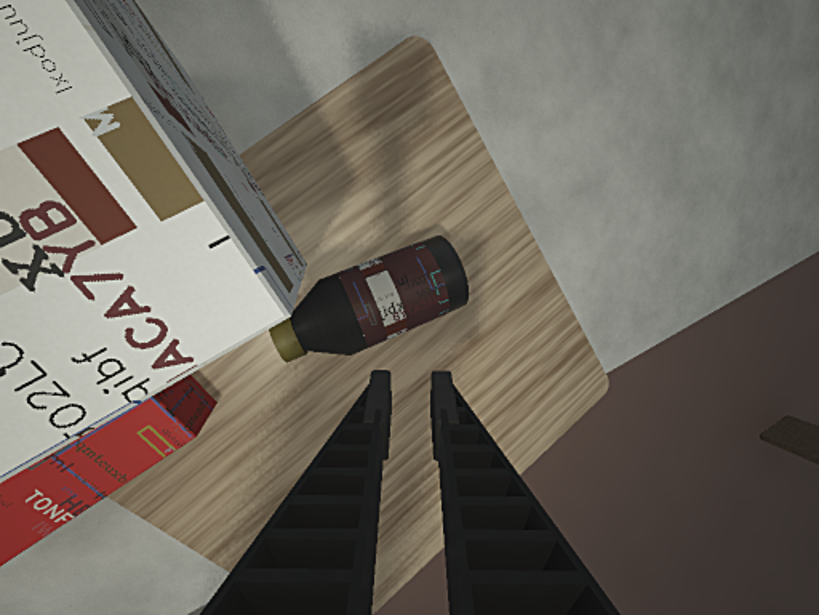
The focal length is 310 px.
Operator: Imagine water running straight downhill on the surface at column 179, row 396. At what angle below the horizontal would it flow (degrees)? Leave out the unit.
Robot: 90
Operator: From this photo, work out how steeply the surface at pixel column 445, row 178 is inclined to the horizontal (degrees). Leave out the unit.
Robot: 0
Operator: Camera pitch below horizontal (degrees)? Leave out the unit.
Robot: 70
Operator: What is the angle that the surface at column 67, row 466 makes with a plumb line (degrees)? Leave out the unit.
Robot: 90
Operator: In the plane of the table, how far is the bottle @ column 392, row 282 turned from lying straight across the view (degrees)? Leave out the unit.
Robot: 19
